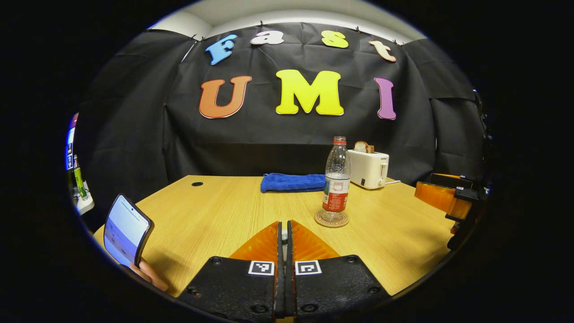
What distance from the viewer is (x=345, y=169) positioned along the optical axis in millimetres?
285

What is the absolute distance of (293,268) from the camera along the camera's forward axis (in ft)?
0.221

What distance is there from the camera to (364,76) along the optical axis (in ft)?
1.971

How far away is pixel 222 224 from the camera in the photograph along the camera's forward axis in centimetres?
28.6

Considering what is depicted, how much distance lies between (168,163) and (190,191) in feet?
1.434

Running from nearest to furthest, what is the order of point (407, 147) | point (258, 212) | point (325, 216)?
1. point (325, 216)
2. point (258, 212)
3. point (407, 147)

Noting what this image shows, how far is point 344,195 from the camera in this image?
292 mm

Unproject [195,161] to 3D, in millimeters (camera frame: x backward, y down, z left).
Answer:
(-716, -25, 523)

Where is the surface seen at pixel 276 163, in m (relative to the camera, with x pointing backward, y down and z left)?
(-0.701, -0.008, 0.046)

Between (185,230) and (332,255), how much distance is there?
31.7cm

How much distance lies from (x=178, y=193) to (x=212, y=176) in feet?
0.863

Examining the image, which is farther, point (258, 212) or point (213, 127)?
point (213, 127)

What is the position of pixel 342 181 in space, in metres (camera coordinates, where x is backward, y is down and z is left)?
(-0.285, 0.041, -0.122)

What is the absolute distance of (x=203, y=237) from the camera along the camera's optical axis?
226 millimetres

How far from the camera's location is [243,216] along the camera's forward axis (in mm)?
333

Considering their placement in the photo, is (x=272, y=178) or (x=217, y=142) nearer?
(x=272, y=178)

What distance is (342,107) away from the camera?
2.113ft

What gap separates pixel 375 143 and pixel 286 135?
1.592 ft

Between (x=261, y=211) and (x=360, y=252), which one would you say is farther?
(x=261, y=211)

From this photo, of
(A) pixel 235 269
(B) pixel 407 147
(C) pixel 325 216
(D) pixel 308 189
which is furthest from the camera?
(B) pixel 407 147

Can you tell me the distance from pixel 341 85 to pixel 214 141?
76.0 centimetres

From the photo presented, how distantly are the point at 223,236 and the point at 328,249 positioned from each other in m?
0.242

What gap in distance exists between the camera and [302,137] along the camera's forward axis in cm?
67.4
